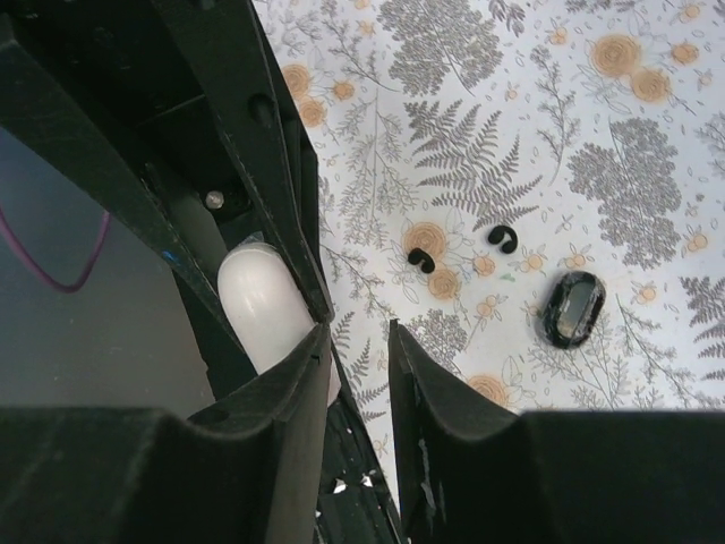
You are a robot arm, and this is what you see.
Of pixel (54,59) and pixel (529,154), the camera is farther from pixel (529,154).
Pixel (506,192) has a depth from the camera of 15.8 in.
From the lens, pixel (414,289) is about 16.1 in away.
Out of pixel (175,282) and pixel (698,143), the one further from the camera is pixel (175,282).
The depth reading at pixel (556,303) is 14.3 in.
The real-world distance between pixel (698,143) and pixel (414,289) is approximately 10.7 in.
